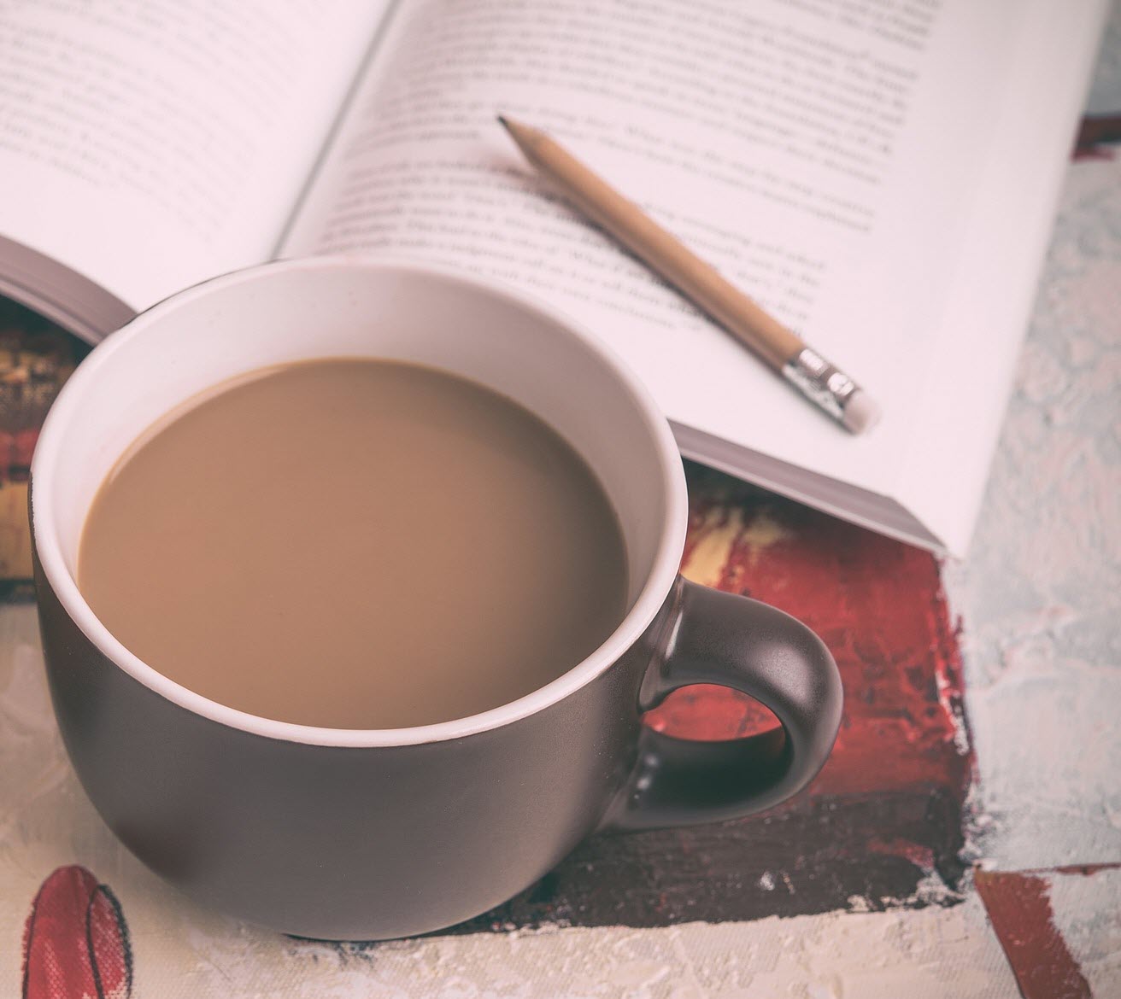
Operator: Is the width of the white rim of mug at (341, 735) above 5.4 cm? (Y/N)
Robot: Y.
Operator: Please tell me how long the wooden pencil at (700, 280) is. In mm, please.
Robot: 109 mm.
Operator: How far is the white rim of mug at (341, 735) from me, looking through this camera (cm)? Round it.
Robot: 26 cm.
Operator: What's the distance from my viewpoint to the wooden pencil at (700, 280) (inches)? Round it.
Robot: 16 in.
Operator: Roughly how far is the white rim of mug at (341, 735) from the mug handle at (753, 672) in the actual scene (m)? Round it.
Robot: 0.07 m.
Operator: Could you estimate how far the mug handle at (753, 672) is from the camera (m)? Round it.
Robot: 0.29 m.
